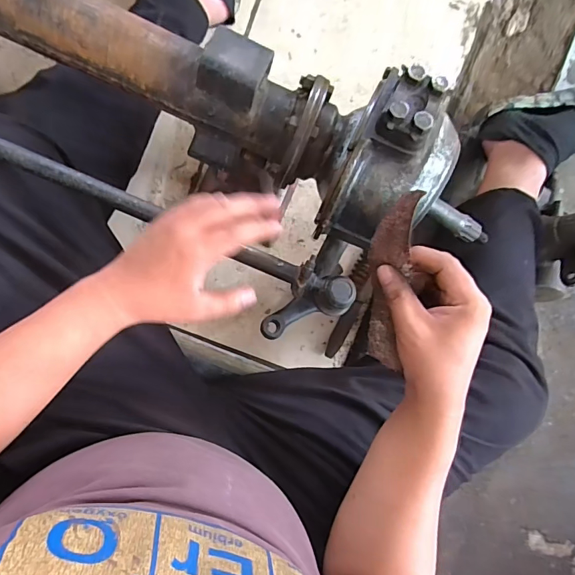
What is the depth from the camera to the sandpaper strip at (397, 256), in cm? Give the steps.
Edges: (400, 196), (398, 370)
Actual size across the view: about 16.4 cm
Size in pixels = sqrt((400 - 398)^2 + (370 - 196)^2) = 174 px
Focal length: about 420 px
Distance from the camera = focal length * actual size / size in pixels = 420 * 16.4 / 174 = 39.6 cm
